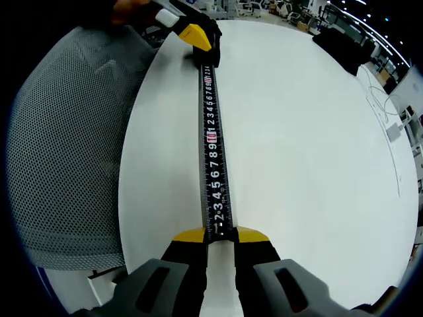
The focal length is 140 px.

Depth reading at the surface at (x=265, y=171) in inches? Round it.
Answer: ~6 in
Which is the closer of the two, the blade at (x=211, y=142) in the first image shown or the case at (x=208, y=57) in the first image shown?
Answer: The blade
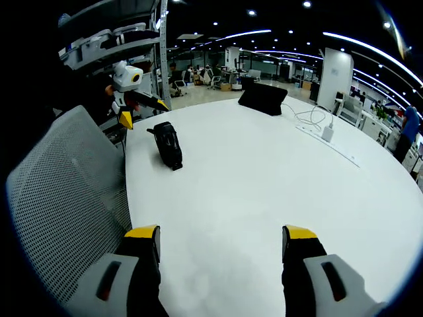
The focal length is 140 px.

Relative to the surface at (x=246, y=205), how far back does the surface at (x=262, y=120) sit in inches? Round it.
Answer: ~12 in
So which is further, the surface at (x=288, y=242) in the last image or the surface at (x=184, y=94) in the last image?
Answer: The surface at (x=184, y=94) in the last image
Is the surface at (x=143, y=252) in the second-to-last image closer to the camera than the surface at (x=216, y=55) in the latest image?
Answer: Yes
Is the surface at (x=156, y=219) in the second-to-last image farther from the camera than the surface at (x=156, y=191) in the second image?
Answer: No
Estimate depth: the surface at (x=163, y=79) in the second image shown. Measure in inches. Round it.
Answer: ~37 in
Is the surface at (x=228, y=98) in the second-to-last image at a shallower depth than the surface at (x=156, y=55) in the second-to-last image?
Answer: Yes
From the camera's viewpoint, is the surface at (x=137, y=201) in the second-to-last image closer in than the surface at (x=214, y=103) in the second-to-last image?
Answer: Yes
